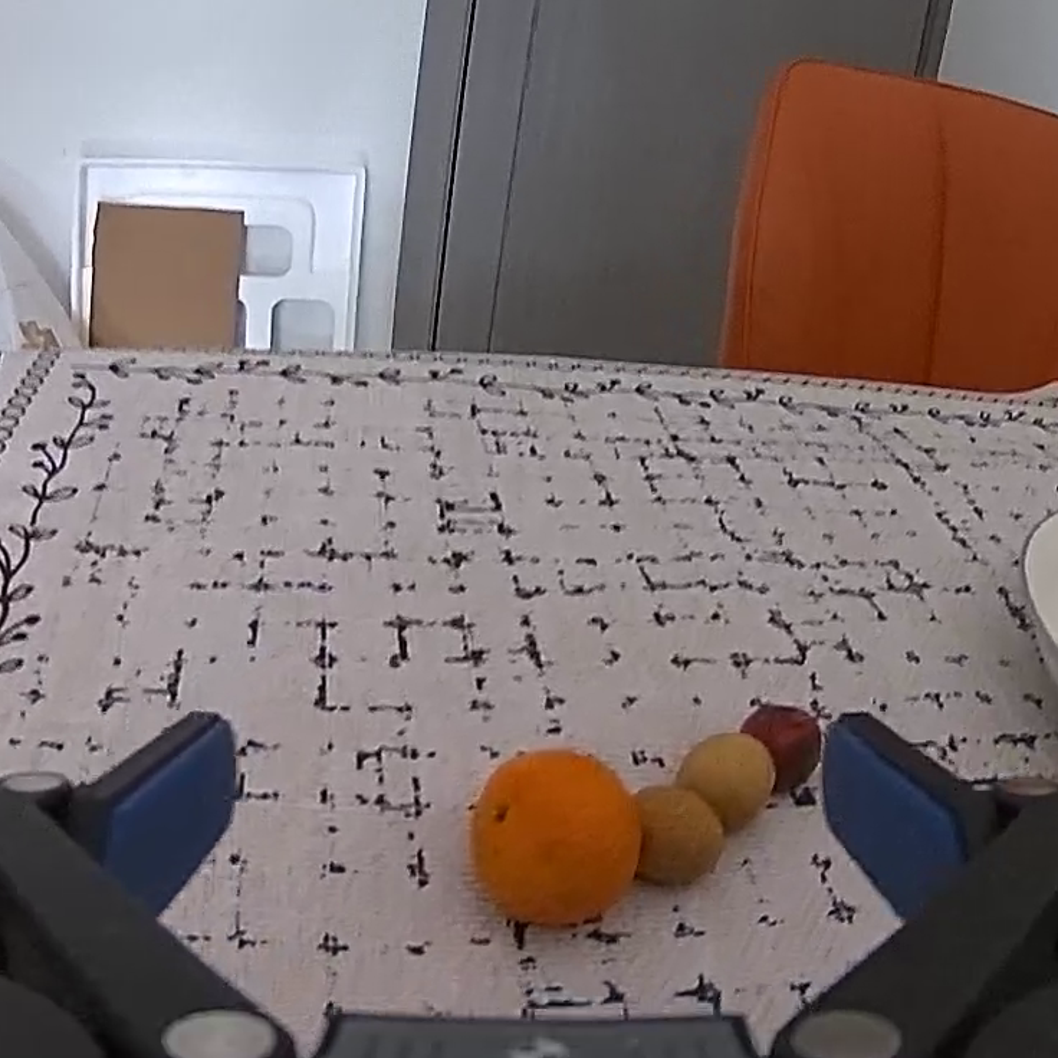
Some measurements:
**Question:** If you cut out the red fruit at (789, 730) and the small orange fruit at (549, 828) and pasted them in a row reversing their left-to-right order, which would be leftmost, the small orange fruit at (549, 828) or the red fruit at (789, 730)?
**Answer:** the red fruit

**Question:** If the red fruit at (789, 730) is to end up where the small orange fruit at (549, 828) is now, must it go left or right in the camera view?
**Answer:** left

